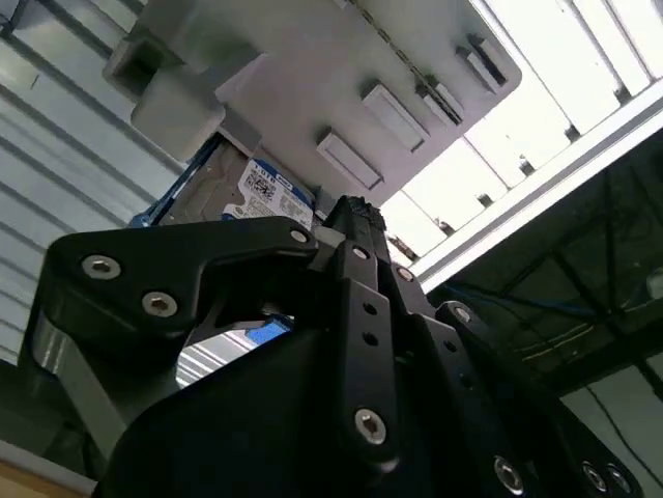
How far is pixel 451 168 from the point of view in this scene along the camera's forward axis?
0.33 metres

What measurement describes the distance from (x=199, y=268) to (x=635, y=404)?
183.4 centimetres

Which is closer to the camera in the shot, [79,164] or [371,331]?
[371,331]

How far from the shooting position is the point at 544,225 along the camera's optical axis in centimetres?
126.0

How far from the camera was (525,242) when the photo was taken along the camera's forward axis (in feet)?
4.23

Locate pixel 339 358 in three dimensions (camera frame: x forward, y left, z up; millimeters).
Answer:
(74, -2, -20)

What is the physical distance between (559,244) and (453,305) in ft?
4.45

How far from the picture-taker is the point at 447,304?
11.7cm

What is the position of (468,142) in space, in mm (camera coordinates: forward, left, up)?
(321, -109, 82)

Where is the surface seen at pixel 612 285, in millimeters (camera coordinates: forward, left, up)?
(1215, -846, -116)

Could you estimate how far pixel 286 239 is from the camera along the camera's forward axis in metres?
0.11

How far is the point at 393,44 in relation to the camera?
10.84 inches

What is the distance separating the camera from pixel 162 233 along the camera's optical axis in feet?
0.28

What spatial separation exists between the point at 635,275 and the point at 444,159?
1.39 metres

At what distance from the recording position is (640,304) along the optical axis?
1.40 metres

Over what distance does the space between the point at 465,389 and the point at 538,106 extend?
0.948 ft

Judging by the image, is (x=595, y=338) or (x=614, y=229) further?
(x=595, y=338)

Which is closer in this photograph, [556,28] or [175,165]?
[556,28]

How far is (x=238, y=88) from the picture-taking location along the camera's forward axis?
0.960 ft

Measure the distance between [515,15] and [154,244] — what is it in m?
0.29

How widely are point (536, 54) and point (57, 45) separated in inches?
13.26

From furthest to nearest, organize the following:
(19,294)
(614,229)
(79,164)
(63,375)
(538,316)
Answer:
(538,316) → (614,229) → (19,294) → (79,164) → (63,375)

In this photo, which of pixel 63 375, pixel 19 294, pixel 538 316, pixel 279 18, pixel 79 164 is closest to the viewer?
pixel 63 375
